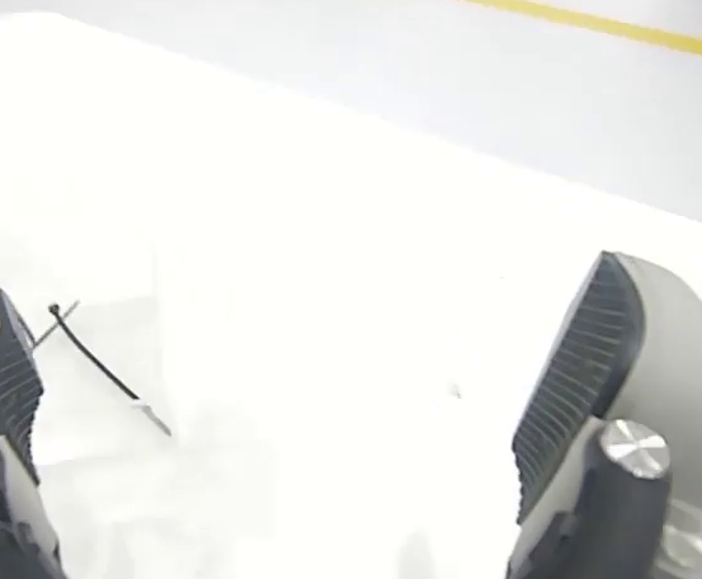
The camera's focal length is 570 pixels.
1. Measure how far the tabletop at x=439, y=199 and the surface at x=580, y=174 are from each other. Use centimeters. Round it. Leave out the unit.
122
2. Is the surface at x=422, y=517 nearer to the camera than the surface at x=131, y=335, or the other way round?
surface at x=422, y=517
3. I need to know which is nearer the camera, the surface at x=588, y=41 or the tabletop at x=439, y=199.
tabletop at x=439, y=199
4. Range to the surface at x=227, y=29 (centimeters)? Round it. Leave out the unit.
183
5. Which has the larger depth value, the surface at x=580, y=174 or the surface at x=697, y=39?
surface at x=697, y=39
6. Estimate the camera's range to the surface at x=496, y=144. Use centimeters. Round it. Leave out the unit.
152
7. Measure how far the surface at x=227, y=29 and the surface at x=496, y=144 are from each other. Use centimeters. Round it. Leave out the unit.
100
